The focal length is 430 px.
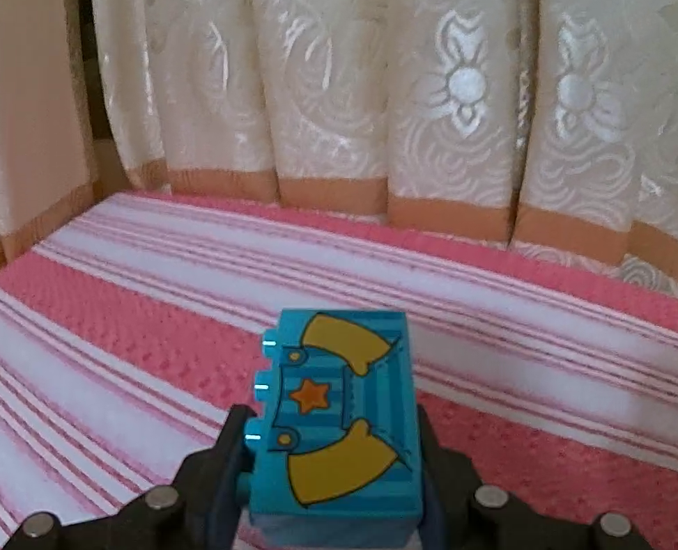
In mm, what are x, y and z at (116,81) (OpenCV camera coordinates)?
(-219, -198, 352)

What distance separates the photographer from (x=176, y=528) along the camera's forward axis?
0.067 meters

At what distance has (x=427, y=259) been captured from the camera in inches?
11.48

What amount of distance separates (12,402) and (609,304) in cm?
37.6

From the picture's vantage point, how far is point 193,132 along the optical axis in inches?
13.79

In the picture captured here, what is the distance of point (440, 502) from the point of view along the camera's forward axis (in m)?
0.074

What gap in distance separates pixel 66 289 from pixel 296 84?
0.746ft

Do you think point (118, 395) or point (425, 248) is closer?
point (118, 395)

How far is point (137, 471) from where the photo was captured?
15.2 cm

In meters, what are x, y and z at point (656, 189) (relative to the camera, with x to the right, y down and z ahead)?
(0.237, -0.069, 0.251)

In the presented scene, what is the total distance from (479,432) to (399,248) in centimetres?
15.9

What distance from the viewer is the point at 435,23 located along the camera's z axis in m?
0.228

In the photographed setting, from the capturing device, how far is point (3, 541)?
0.110 meters

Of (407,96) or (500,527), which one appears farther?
(407,96)

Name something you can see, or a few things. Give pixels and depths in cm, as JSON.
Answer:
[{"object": "pink-and-white striped cloth", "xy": [95, 376], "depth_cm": 19.6}]

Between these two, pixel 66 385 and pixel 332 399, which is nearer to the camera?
pixel 332 399

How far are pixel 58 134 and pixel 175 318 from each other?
259 millimetres

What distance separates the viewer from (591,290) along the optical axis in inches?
10.35
